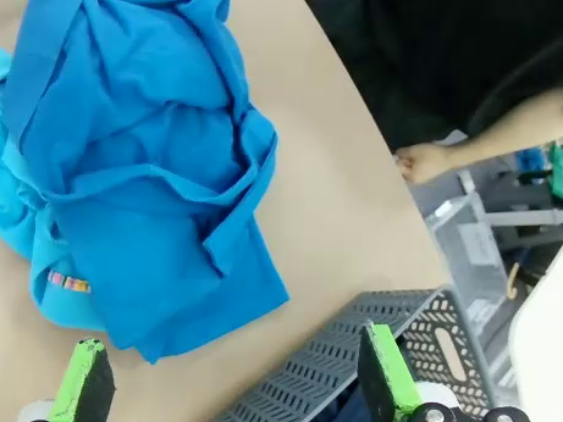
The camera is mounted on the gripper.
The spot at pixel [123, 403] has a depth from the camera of 377 mm.
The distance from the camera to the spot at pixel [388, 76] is 657 mm.
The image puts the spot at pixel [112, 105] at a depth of 301 mm.
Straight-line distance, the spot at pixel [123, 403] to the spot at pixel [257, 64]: 387 mm.
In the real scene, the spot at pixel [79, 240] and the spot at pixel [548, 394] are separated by 914 mm, point to point.
